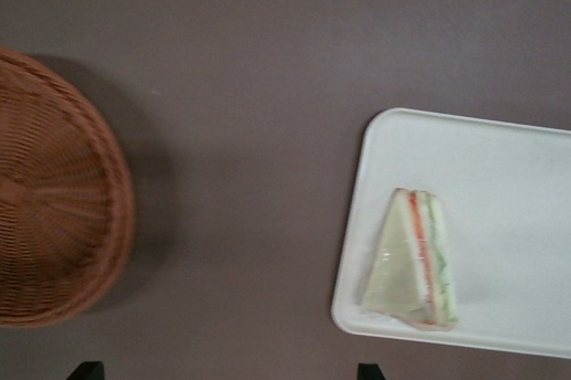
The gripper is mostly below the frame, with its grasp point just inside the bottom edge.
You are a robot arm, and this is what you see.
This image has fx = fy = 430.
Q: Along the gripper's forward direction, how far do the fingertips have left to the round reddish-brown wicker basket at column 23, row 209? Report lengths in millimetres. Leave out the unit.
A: 316
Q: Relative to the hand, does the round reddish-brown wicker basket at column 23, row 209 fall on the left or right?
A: left
